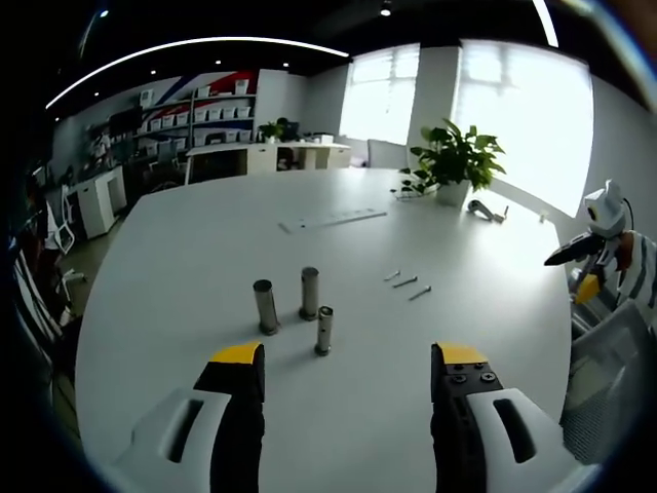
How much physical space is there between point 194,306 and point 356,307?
0.221 metres

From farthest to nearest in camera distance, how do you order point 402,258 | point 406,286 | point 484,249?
point 484,249 → point 402,258 → point 406,286

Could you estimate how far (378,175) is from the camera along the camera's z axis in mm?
1122

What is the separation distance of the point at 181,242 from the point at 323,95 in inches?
200.02

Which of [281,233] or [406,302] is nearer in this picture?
[406,302]

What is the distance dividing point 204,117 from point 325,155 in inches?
124.07

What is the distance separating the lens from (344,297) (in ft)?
0.966

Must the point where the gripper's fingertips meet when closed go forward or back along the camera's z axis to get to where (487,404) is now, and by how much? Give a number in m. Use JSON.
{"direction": "back", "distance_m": 0.066}

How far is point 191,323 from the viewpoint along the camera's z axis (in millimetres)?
210

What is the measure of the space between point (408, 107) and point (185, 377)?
3.579 m

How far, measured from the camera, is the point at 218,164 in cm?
390.6

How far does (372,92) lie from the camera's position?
3.052 metres

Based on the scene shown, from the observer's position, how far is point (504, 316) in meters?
0.279

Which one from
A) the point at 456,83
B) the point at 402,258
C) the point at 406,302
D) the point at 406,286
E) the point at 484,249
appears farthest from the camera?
the point at 456,83

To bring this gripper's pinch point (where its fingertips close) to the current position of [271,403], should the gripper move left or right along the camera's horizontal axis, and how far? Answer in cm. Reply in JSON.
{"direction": "left", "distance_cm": 7.0}

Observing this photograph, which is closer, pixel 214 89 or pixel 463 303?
pixel 463 303

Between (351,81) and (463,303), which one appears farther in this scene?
(351,81)

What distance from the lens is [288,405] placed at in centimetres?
15.7

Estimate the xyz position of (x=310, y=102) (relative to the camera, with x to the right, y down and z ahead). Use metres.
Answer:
(-0.823, -3.692, 4.410)

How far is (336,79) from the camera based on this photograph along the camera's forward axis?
11.754ft

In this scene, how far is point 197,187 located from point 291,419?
852 millimetres

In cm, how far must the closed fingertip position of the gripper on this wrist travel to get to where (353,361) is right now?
11.0

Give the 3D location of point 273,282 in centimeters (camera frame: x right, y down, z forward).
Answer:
(-10.2, 4.6, 30.1)

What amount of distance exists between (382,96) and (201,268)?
3809 millimetres

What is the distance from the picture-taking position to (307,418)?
0.486 feet

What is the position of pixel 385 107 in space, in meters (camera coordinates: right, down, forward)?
(0.685, -2.367, 2.955)

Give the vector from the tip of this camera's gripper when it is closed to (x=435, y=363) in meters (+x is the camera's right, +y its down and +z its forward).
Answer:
(0.043, -0.002, -0.022)
